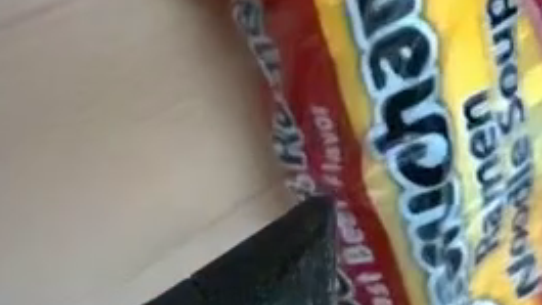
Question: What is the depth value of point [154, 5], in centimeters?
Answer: 11.0 centimeters

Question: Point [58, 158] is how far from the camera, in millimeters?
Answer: 109 millimeters

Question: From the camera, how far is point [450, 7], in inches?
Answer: 4.1 inches

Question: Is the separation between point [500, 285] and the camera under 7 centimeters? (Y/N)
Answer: N

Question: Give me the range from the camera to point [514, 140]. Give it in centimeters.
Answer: 12.2 centimeters

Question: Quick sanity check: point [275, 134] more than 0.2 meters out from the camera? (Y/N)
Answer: N

